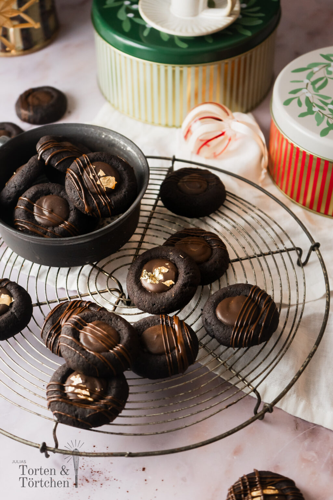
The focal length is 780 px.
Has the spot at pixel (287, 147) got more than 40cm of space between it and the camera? Yes
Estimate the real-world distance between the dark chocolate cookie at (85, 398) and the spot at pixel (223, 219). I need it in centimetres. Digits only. 21.8
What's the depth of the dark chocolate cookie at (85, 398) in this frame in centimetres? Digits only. 52.1
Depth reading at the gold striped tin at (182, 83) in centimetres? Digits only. 73.4
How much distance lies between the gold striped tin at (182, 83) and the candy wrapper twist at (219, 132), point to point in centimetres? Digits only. 5.9
